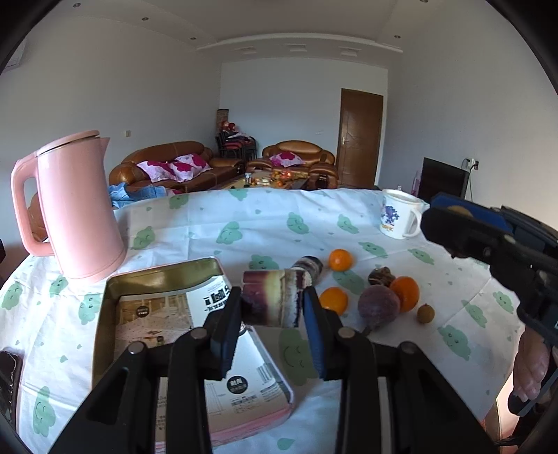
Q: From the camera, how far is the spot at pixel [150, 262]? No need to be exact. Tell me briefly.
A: Along the camera's viewing axis, the spot at pixel [150, 262] is 0.3 m out.
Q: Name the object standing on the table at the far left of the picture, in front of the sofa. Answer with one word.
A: Jug
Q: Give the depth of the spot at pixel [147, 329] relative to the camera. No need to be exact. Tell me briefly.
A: The distance between the lens and the spot at pixel [147, 329] is 0.2 m.
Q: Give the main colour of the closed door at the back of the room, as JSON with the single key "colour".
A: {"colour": "brown"}
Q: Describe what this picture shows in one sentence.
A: A black gripper holds a small object above a table with a leaf-patterned cloth, where a rectangular container, a pink jug, a mug and some fruit sit, with brown sofas and a wooden door in the room behind.
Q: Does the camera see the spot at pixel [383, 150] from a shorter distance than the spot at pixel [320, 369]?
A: No
